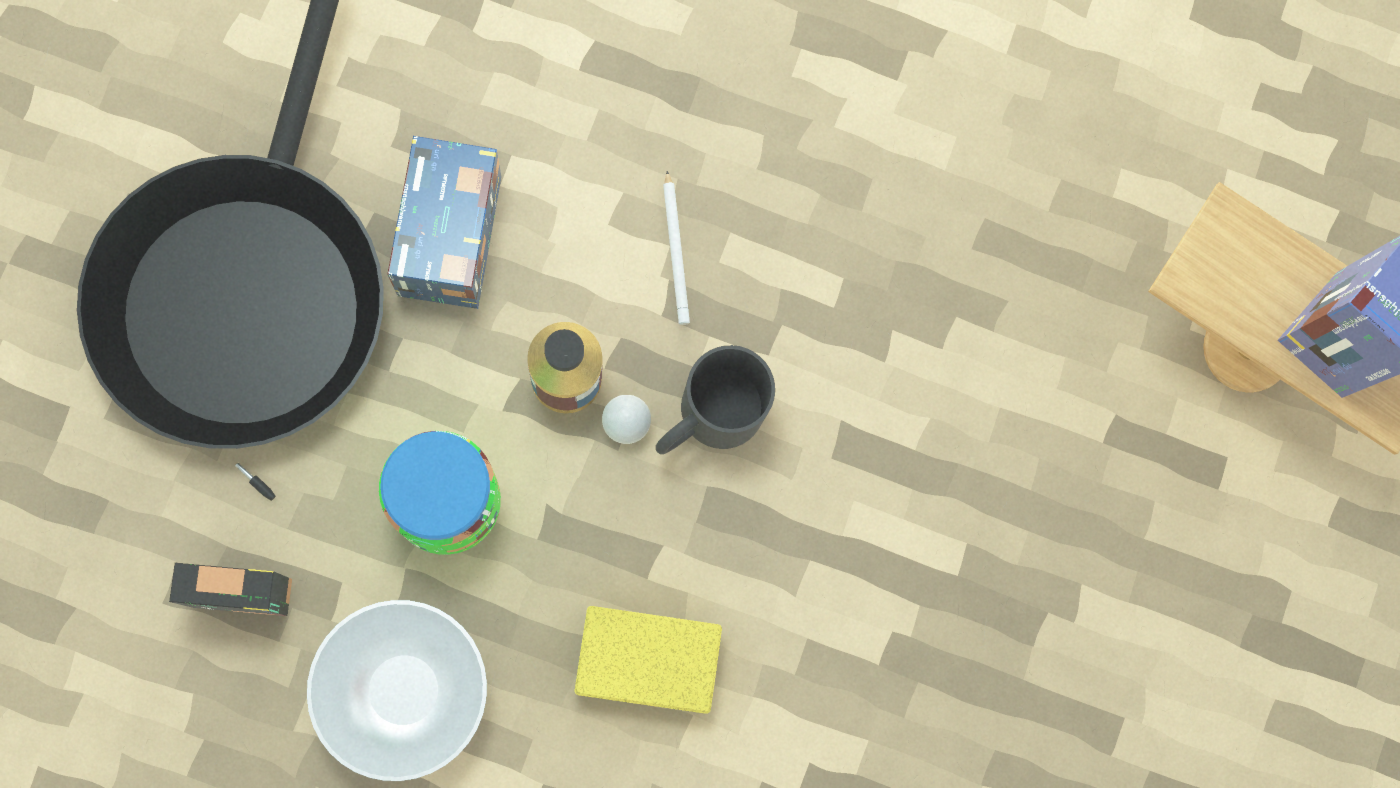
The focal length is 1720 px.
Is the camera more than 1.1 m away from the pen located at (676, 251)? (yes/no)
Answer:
Yes
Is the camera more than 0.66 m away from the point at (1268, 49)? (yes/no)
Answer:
Yes
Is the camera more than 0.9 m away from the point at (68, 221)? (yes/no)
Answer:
Yes
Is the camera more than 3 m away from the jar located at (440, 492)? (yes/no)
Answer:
No
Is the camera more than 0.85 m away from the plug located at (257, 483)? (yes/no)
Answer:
Yes
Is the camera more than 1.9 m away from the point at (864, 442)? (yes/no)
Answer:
No
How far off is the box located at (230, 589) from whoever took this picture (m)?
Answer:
1.29
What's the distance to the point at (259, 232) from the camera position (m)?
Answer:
1.41
